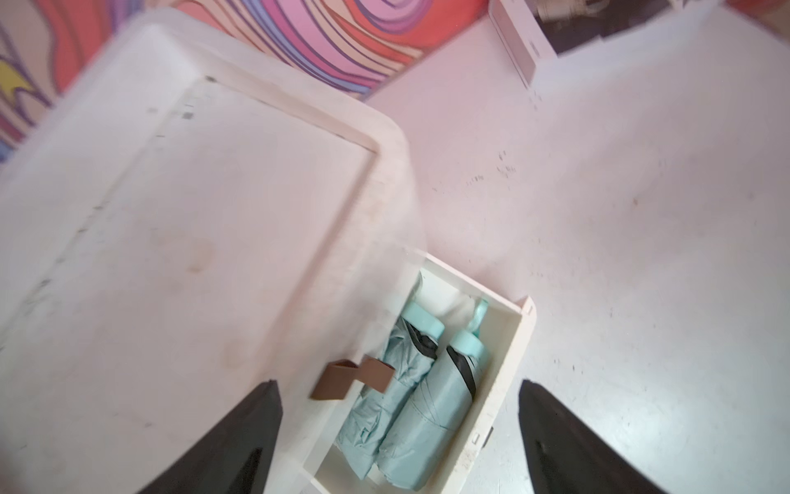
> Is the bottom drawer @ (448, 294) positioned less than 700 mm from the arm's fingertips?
Yep
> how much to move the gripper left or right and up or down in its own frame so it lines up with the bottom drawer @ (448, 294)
68 mm right, 130 mm down
